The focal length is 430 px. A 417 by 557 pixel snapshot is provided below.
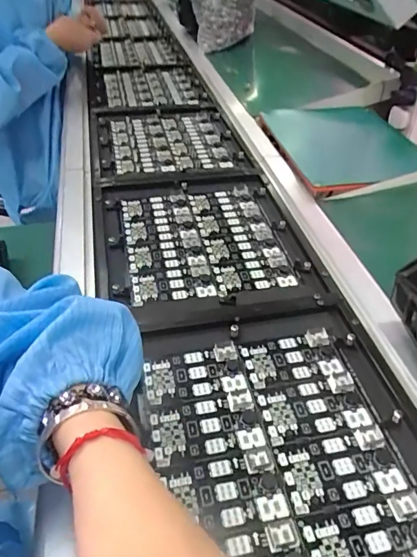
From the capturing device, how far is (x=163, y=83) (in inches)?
42.94

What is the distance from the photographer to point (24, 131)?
1.024m

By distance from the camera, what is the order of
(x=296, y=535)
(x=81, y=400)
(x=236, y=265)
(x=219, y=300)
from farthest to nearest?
1. (x=236, y=265)
2. (x=219, y=300)
3. (x=296, y=535)
4. (x=81, y=400)

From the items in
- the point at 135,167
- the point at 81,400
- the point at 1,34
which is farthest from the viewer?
the point at 1,34

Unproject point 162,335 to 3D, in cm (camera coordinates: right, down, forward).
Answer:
(-4.8, 5.9, 45.2)

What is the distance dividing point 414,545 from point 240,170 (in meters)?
0.573

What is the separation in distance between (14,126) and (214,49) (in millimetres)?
636

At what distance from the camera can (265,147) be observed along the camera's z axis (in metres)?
0.809

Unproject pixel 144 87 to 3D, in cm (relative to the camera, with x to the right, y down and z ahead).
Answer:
(-15.5, -46.0, 104.6)

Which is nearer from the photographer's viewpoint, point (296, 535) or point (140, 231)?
point (296, 535)

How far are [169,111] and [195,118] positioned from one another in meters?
0.061

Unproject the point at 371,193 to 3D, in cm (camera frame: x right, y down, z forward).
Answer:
(25.4, -13.3, 67.8)

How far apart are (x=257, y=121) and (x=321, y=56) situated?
19.40 inches

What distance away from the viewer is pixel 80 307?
282 mm

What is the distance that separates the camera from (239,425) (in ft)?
1.256

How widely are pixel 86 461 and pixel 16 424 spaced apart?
0.217 ft

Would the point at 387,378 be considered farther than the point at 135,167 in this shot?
No

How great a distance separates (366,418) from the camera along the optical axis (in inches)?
15.40

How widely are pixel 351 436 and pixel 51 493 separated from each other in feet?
0.817

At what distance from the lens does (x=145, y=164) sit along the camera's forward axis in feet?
2.451

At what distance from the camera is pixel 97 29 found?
3.264ft

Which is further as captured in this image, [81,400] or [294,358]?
[294,358]

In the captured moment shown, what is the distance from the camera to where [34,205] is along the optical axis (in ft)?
3.644
